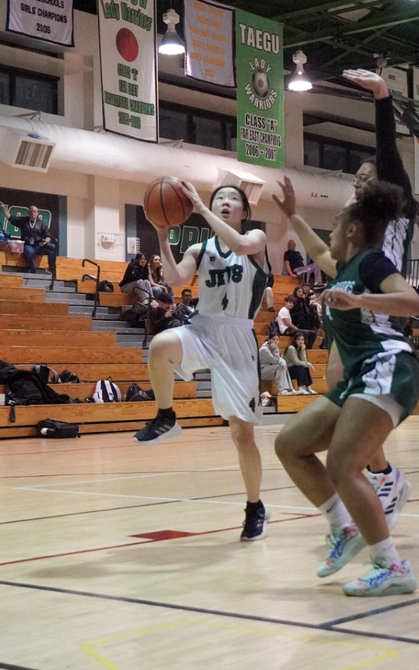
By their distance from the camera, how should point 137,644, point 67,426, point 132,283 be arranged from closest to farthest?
point 137,644 < point 67,426 < point 132,283

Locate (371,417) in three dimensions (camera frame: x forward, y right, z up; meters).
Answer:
(3.20, 0.54, -0.27)

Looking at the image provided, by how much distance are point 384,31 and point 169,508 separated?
61.8ft

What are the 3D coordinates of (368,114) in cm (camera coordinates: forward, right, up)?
(2642, 437, 603)

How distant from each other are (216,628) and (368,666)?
22.8 inches

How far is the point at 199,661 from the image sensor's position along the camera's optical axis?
247cm

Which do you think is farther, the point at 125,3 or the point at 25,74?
the point at 25,74

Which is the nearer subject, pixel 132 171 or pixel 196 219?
pixel 132 171

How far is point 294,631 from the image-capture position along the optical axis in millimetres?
2780

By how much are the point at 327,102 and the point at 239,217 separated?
837 inches

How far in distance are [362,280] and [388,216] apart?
0.88 ft

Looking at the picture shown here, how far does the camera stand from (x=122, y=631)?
2813mm

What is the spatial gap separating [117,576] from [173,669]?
129cm

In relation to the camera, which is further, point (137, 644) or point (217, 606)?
point (217, 606)

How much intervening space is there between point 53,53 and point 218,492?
49.2ft

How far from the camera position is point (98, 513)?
17.8 feet

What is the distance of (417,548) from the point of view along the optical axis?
4.16 metres

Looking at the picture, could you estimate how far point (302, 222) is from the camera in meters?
4.09

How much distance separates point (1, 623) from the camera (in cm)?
293

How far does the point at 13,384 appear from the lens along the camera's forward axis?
1238 cm

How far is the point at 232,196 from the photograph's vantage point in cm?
476

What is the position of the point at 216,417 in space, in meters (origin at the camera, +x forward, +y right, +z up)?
(14.87, 0.11, -1.27)

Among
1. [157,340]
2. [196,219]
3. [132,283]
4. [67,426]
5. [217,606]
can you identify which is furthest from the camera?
[196,219]
